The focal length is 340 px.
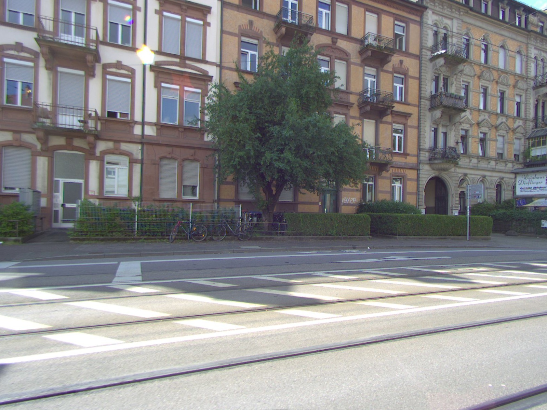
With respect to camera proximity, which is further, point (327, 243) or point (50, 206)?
point (50, 206)

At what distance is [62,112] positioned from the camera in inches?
649

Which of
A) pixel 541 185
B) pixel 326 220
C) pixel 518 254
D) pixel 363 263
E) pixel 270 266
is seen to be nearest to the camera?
pixel 270 266

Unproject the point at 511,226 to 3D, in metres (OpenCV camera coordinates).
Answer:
(17.25, 1.48, 23.84)

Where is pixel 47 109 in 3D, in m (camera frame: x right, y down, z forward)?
(-10.50, -4.27, 16.01)

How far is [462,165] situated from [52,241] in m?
27.4

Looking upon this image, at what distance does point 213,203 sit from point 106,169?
5.60 m

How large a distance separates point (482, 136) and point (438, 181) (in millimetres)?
5515

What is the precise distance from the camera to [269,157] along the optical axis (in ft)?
45.4

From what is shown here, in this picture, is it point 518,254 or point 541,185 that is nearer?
point 518,254

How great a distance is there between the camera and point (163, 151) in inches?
702

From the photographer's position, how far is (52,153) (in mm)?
16378

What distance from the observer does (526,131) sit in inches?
1154

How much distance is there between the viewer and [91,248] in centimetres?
1068

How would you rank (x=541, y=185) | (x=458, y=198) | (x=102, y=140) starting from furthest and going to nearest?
(x=458, y=198)
(x=541, y=185)
(x=102, y=140)

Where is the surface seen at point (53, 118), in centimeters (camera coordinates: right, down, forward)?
(-1031, -393, 1618)

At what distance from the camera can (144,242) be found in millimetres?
12400

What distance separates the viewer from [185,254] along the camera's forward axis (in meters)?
10.2

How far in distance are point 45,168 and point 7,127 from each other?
219 cm

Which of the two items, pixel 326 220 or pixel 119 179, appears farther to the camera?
pixel 119 179

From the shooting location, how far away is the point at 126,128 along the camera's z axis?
1730 centimetres

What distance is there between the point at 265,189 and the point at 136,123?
7471 mm

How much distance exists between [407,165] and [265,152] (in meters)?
14.7
